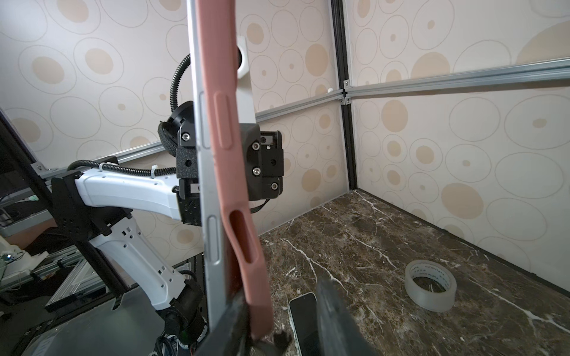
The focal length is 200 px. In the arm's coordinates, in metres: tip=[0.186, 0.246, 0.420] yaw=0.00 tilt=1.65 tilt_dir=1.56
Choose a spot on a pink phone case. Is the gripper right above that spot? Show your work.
Pink phone case: pixel (216, 11)
Spot straight below the gripper: (282, 290)
Gap right in the picture ~ -0.001 m
Gap up in the picture ~ 0.015 m
Picture right, in the arm's axes = (cos(yaw), sin(yaw)) = (cos(0.00), sin(0.00)) = (1.000, 0.000)
Picture up, in the arm's axes = (-sin(yaw), cos(yaw)) = (0.000, 1.000)
Move = gap right * picture right + gap up * picture up = -0.001 * (1.000, 0.000) + 0.015 * (0.000, 1.000) = (-0.001, 0.015) m
Target = tip + move = (0.186, 0.246) + (-0.001, 0.015) = (0.185, 0.261) m
Length of the move = sqrt((-0.001)**2 + 0.015**2) = 0.015 m
Lined up (within 0.02 m)? 0.015 < 0.02, so yes
